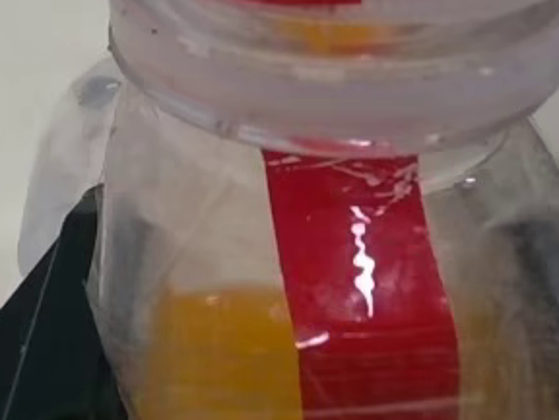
The picture puts pixel [74, 366] at a depth of 0.063 m.
The camera sees pixel [367, 174] at a depth of 0.061 m.
Along the camera's viewing axis, pixel [241, 137] is 0.061 m out.
The z-distance from the camera to pixel [99, 372] is 0.063 m.
From the lens, pixel [63, 290] is about 0.071 m away.
Measured in 3D, the distance from pixel [99, 372] to pixel [74, 366] is 0.002 m.
